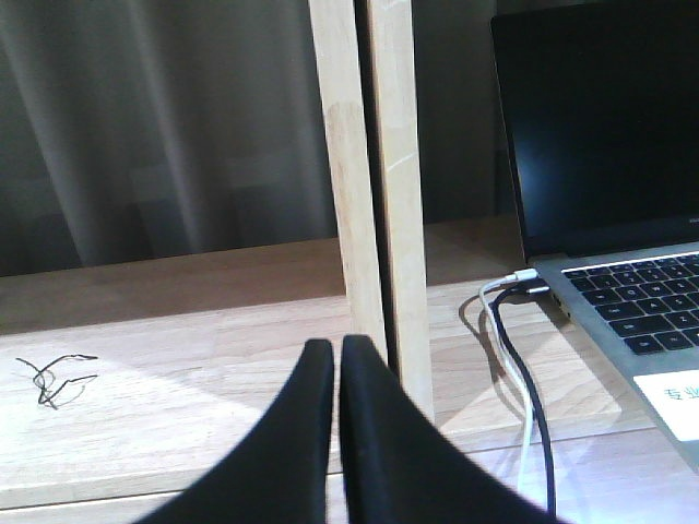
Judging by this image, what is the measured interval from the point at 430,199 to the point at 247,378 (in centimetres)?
34.8

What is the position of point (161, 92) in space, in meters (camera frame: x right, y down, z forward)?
(-0.192, -0.162, 0.592)

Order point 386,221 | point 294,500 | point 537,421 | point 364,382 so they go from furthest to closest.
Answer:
point 537,421
point 386,221
point 364,382
point 294,500

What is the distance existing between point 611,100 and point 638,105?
24mm

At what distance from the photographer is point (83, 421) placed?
1.179ft

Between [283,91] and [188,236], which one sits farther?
[188,236]

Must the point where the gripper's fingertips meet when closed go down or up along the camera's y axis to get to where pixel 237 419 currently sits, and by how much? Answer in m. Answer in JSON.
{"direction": "down", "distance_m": 0.084}

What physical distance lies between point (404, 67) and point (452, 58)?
0.379 meters

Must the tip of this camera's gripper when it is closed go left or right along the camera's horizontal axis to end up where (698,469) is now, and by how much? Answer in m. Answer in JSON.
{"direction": "right", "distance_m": 0.179}

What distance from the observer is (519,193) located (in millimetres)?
469

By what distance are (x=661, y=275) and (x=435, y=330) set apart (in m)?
0.178

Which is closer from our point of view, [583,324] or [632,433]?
[632,433]

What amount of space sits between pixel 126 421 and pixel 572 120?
420 millimetres

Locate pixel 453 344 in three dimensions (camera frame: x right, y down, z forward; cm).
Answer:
(8.4, 7.6, 39.2)

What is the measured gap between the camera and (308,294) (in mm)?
478

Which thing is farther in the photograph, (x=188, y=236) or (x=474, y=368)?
(x=188, y=236)

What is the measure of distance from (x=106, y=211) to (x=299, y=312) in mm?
322

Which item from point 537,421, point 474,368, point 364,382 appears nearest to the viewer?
point 364,382

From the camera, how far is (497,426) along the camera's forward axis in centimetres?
32.2

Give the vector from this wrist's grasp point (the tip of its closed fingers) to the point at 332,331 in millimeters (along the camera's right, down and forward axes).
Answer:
(-4, 41, 299)

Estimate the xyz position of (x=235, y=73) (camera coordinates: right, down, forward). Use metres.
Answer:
(-0.112, -0.183, 0.595)

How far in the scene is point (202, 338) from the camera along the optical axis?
17.06 inches

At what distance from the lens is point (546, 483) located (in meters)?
0.316

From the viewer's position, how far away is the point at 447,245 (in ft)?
1.767

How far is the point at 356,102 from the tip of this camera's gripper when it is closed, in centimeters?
14.6

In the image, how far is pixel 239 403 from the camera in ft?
1.176

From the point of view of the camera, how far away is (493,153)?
0.627 metres
